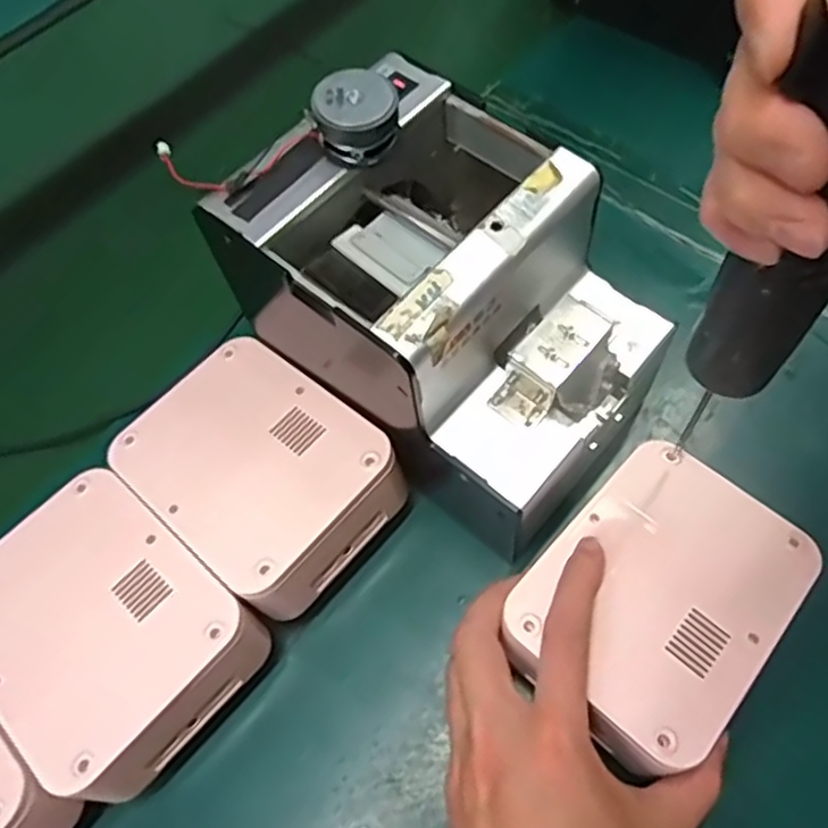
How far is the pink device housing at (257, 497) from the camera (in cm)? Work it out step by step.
Endpoints: (179, 380), (355, 558)
True size ≈ 12.5 cm
Size in pixels = √((355 − 179)² + (558 − 380)²) = 250 px
Focal length ≈ 710 px
Distance from the camera = focal length × true size / size in pixels = 710 × 12.5 / 250 = 35.5 cm
